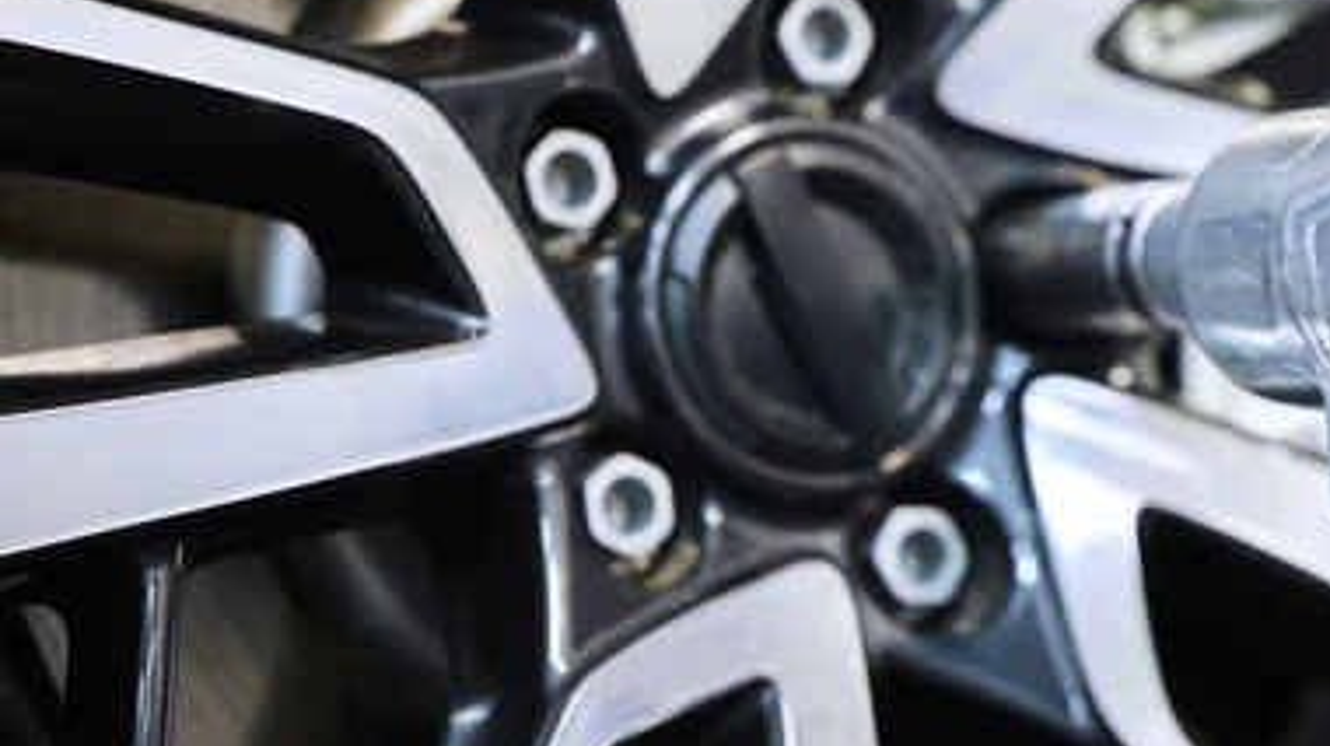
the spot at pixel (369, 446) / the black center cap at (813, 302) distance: 12cm.
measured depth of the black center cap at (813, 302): 86cm.
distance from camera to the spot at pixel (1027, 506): 92cm.
